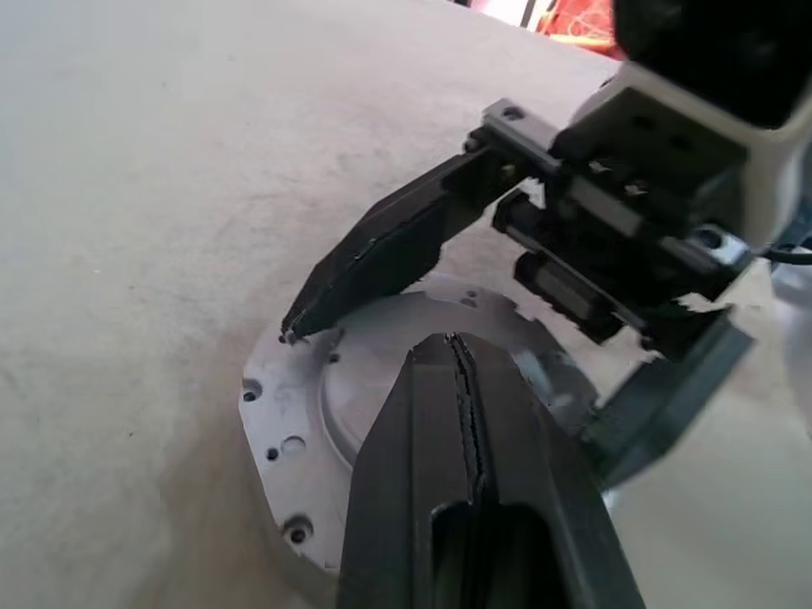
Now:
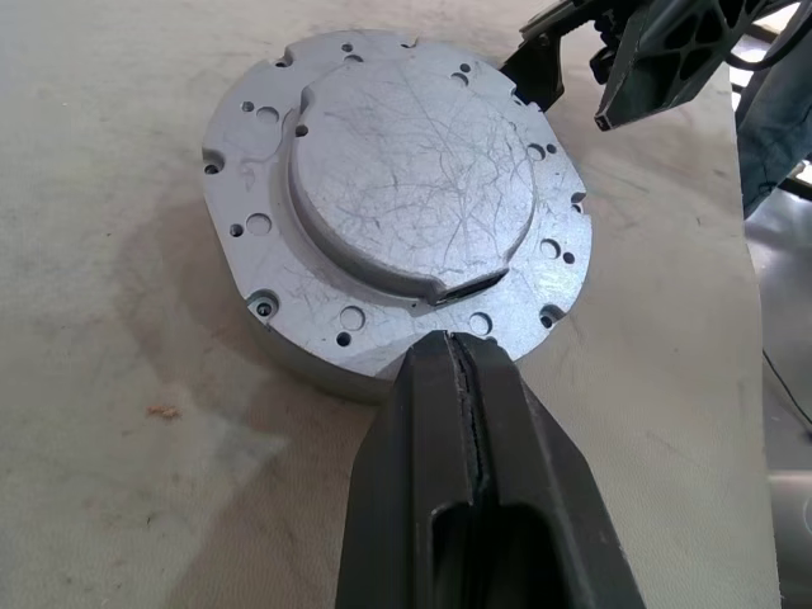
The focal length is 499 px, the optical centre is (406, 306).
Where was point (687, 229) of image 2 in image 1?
hidden
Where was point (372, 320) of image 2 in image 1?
hidden
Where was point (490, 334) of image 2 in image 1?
hidden
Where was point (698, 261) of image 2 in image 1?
hidden
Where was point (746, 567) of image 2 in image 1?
out of view
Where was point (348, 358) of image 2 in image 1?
hidden
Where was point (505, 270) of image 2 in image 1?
hidden
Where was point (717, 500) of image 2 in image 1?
out of view
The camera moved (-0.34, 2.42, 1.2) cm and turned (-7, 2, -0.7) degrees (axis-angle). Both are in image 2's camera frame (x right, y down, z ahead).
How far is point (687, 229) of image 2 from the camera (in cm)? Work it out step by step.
Same point in image 1: hidden, so can't triangulate
Estimated depth ≈ 19.5 cm
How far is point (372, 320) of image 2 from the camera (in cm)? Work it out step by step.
Same point in image 1: hidden, so can't triangulate
Estimated depth ≈ 10.3 cm
